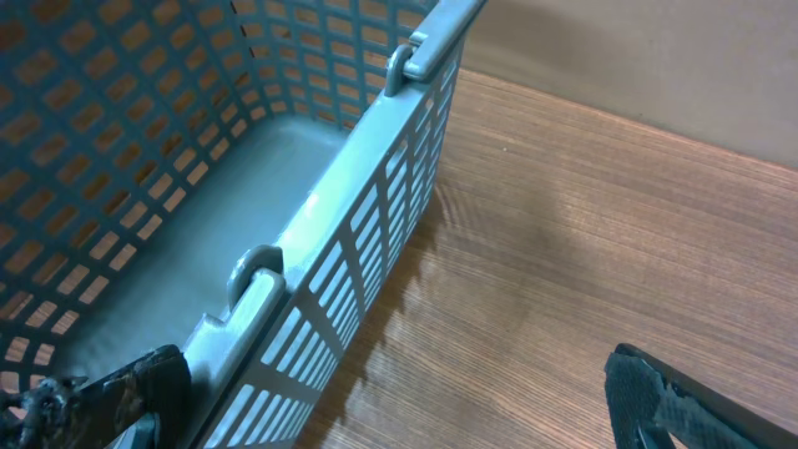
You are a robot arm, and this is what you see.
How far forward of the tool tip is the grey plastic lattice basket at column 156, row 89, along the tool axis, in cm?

29.2 cm or so.

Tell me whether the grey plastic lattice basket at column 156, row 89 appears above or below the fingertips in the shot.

In the shot, the grey plastic lattice basket at column 156, row 89 is above the fingertips.

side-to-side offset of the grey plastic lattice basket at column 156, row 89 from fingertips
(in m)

0.211 m left, roughly.

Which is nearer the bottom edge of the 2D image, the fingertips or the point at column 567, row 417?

The point at column 567, row 417 is nearer the bottom of the 2D image than the fingertips.

